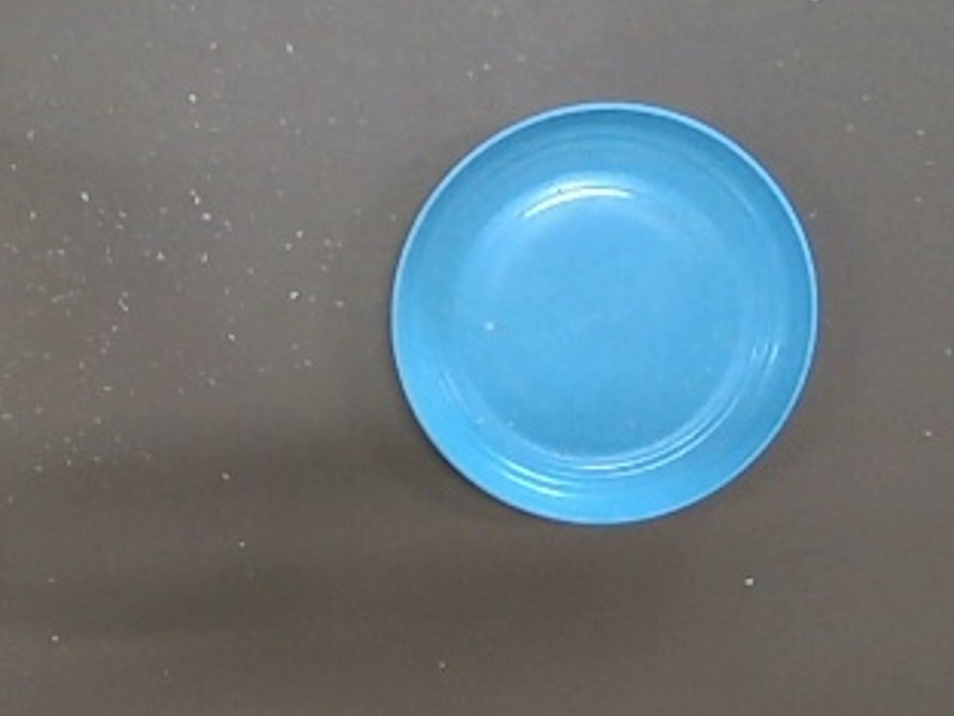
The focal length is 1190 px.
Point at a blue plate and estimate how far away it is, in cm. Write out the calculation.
Location: (605, 294)
Opposite edges: (394, 313), (815, 313)
Apparent span = 815 - 394 = 421 px
Actual span: about 19.6 cm
Depth = focal length * actual span / apparent span = 1190 * 19.6 / 421 = 55.4 cm
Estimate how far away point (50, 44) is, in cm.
55.8
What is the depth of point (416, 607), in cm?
59.9
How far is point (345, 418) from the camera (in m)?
0.584
